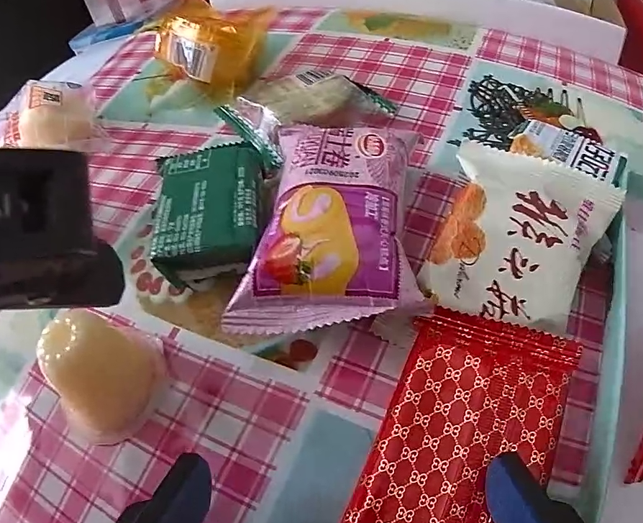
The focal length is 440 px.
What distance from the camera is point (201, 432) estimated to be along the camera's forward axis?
0.452ft

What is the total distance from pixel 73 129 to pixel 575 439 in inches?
12.26

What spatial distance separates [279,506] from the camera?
119 millimetres

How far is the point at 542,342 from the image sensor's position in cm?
13.0

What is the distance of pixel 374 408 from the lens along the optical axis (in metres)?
0.14

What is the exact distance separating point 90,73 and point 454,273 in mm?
395

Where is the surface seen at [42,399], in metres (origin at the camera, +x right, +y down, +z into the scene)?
(-0.118, 0.052, 0.153)

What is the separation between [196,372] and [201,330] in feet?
0.06

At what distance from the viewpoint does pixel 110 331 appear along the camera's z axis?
13.4 centimetres

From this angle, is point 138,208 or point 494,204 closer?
point 494,204

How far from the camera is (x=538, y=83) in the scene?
9.75 inches

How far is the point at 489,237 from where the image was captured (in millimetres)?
145

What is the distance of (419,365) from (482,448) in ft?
0.11

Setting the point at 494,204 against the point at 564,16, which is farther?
the point at 564,16

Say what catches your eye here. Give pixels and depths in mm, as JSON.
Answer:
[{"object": "white tray", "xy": [616, 336], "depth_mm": 121}, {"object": "red patterned packet", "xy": [444, 494], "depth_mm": 108}]

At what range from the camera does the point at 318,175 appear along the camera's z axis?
0.16 m

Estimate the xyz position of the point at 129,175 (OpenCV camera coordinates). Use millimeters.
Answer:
(-111, -54, 239)

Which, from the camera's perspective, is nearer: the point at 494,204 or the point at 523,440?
the point at 523,440
